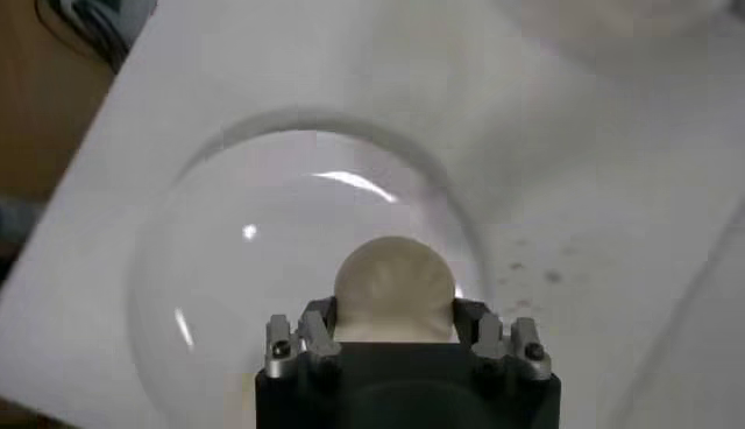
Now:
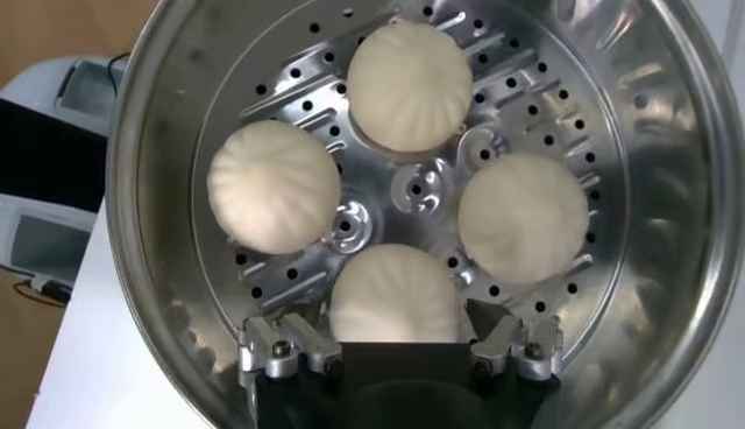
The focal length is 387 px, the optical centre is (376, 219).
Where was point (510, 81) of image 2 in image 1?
out of view
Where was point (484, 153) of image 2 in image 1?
out of view
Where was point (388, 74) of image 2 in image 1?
out of view
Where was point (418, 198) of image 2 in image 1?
out of view
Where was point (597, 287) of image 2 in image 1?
out of view
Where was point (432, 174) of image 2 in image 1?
out of view
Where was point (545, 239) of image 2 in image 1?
out of view
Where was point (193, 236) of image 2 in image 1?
out of view
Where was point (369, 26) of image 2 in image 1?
out of view
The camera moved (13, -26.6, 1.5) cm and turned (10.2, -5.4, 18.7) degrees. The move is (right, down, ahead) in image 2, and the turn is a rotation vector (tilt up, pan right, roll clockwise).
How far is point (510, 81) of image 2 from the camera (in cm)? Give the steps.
In image 1: out of view, so can't triangulate
Estimated depth ≈ 25.3 cm
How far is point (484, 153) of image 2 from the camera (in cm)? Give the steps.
In image 1: out of view, so can't triangulate
Estimated depth ≈ 25.1 cm
